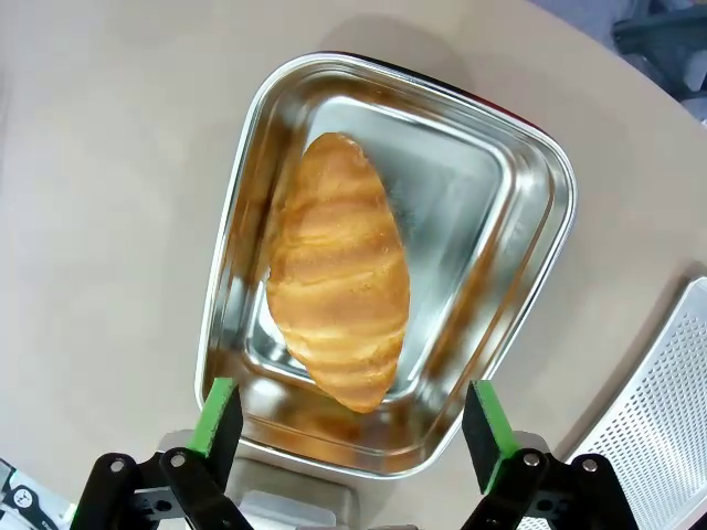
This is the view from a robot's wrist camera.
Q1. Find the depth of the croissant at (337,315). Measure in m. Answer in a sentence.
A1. The croissant at (337,315) sits 0.168 m from the camera.

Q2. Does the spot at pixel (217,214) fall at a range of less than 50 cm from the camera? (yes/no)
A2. Yes.

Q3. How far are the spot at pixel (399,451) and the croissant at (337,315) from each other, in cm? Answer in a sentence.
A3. The distance separating the spot at pixel (399,451) and the croissant at (337,315) is roughly 9.4 cm.

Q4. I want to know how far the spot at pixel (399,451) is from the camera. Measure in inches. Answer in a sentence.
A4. Measured from the camera, the spot at pixel (399,451) is 8.1 in away.

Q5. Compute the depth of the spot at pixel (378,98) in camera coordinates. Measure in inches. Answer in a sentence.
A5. Relative to the camera, the spot at pixel (378,98) sits at a depth of 6.7 in.

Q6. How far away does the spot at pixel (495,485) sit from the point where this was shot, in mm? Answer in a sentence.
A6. The spot at pixel (495,485) appears at a camera distance of 80 mm.

